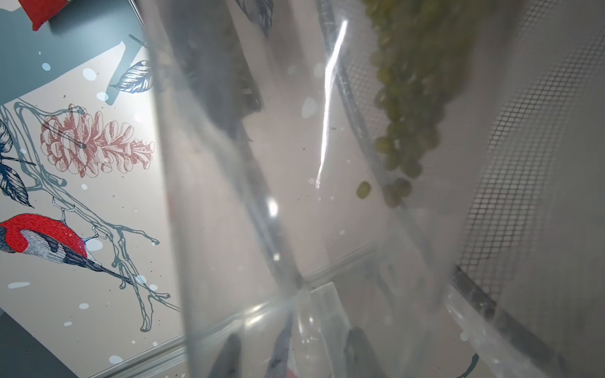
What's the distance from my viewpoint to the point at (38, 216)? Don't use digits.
forty-four centimetres
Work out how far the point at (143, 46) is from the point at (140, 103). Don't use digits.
eight centimetres
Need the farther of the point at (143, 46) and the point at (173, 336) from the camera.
the point at (173, 336)
